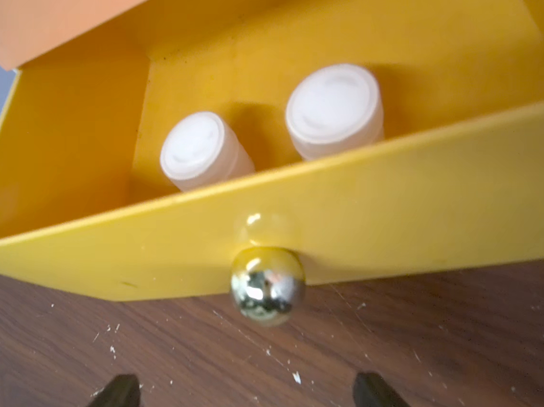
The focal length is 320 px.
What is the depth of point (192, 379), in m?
0.243
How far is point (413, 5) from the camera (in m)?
0.140
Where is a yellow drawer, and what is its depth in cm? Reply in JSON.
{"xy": [509, 26], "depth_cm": 12.4}
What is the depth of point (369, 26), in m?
0.145
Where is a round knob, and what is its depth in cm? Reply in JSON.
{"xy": [267, 271], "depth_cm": 8.9}
